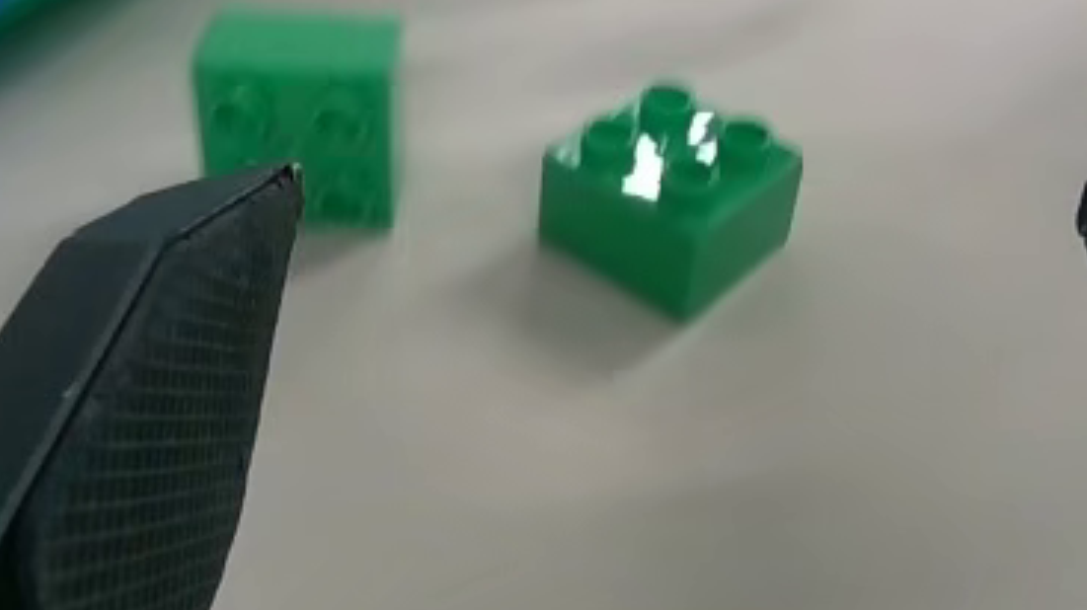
[request] Across, is the green block at [667, 193] bigger than 60 millimetres?
[reply] no
